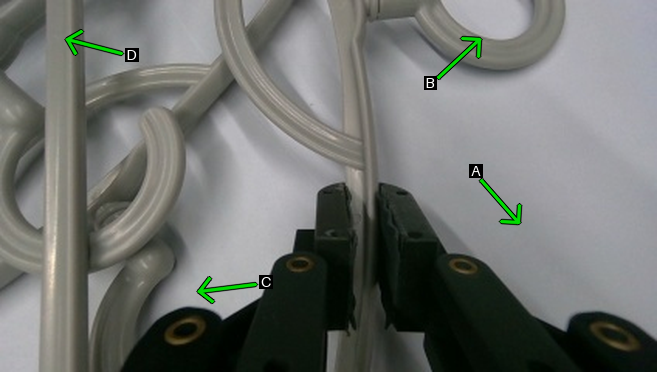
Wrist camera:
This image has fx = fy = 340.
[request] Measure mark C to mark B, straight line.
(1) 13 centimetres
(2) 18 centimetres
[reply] 1
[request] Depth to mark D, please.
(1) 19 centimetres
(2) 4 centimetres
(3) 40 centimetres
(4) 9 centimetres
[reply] 4
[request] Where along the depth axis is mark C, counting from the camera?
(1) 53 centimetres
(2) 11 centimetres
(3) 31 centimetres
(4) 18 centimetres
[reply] 2
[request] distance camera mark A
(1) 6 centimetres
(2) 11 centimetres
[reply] 2
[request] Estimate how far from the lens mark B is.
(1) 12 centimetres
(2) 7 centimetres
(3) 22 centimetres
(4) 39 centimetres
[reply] 1
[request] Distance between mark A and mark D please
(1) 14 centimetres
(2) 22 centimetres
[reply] 1
